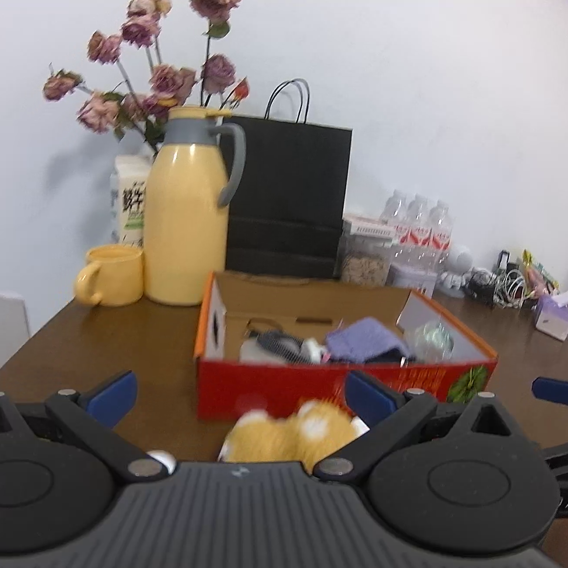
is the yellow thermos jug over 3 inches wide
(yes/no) yes
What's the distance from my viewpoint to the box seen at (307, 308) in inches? From the look of it, the box seen at (307, 308) is 19.3 inches from the camera.
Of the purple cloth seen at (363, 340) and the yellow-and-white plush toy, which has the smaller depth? Weighing the purple cloth seen at (363, 340) against the yellow-and-white plush toy for camera distance, the nearer is the yellow-and-white plush toy.
